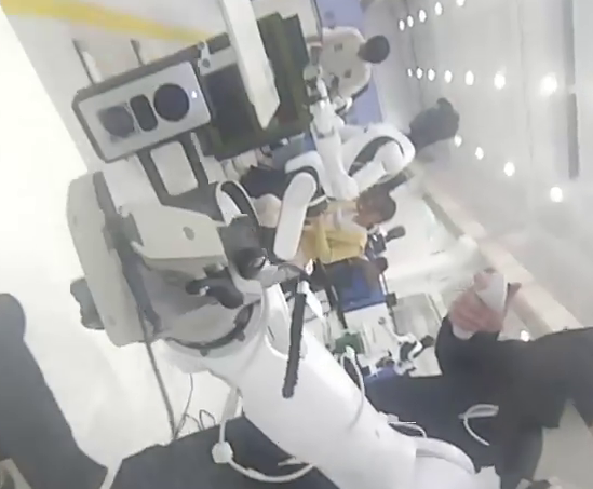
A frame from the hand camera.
The camera sees pixel column 440, row 103 at a depth of 2.7 meters.
Measured from the camera, the farther of pixel column 449, row 30 and pixel column 137, row 330 is pixel column 449, row 30.
Seen from the camera, pixel column 429, row 178 lies at a depth of 7.2 meters.
A string stretched from pixel column 550, row 248 to pixel column 137, row 330 would measure 7.1 meters.
The Euclidean distance from pixel column 418, row 139 to pixel column 440, row 103 measures 0.2 meters.
